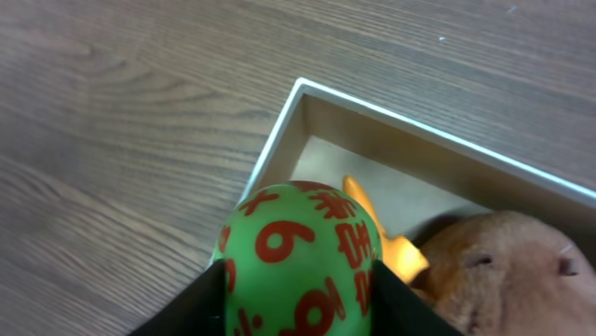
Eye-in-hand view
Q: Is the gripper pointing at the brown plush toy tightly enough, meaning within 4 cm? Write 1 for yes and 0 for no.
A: 0
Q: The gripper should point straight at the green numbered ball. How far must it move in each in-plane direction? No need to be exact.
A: Right by 0 cm, up by 2 cm
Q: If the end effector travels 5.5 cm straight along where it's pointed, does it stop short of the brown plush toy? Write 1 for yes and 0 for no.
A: 0
